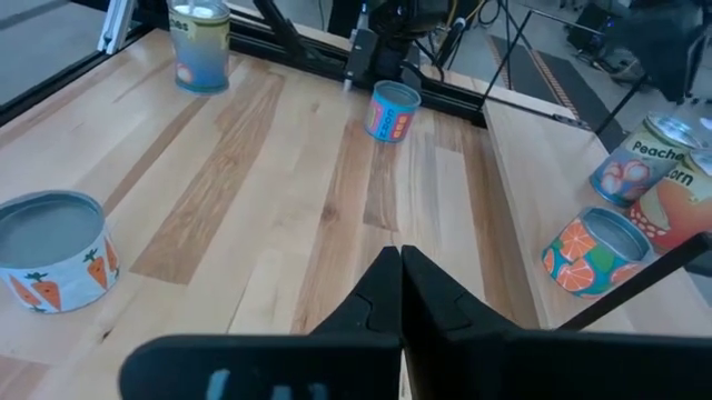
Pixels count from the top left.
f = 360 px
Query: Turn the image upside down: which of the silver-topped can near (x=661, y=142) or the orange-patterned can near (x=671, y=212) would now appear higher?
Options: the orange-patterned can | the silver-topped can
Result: the orange-patterned can
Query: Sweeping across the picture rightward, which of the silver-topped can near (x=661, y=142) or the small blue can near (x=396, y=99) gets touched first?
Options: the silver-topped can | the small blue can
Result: the small blue can
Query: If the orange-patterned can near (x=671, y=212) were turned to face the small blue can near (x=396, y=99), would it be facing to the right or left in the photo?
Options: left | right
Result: left
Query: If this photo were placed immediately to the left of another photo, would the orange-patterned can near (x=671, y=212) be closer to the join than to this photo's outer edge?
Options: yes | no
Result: yes
